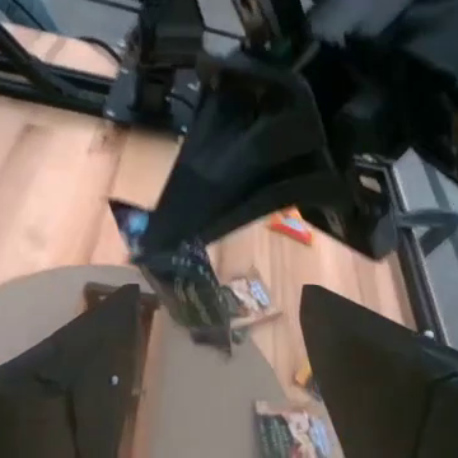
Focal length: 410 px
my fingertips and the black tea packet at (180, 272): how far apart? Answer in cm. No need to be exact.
About 5 cm.
